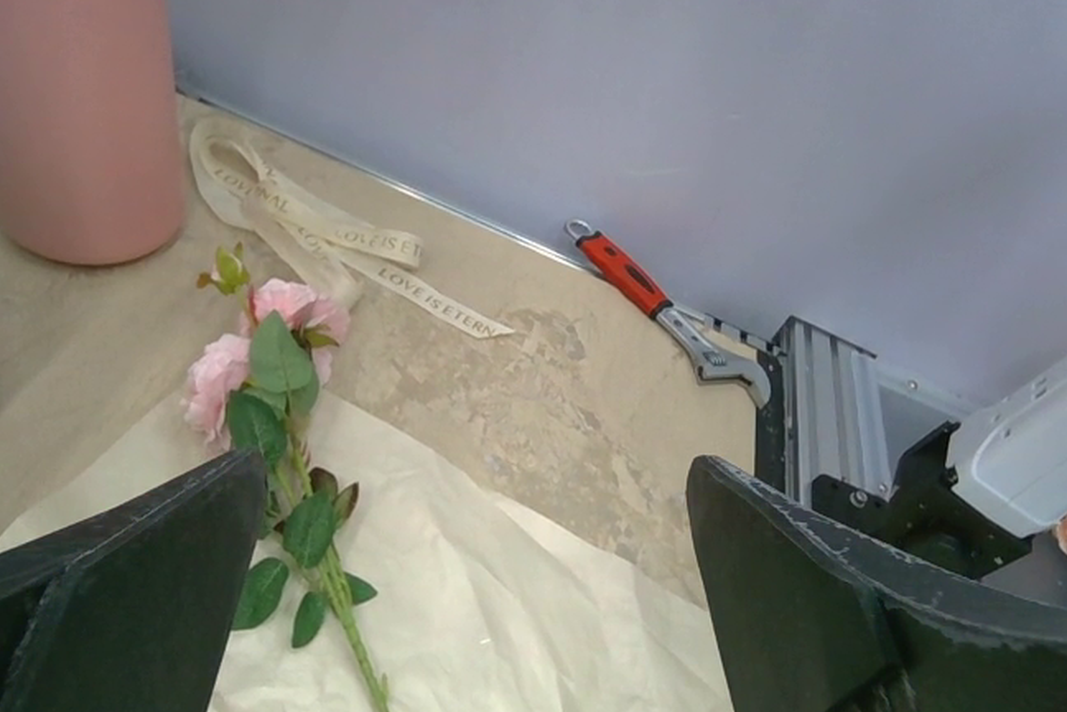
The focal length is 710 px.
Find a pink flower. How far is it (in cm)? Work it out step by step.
Pixel: (216, 376)
Edge pixels: (201, 431), (229, 335)
Span in pixels = √((229 - 201)² + (431 - 335)²) = 100 px
Actual span ≈ 6.0 cm
Distance = focal length · actual span / span in pixels = 710 · 6.0 / 100 = 42.6 cm
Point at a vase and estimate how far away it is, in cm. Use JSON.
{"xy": [61, 10], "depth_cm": 38.1}
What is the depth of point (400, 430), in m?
0.501
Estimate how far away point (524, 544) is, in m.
0.471
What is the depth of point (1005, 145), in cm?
56.9
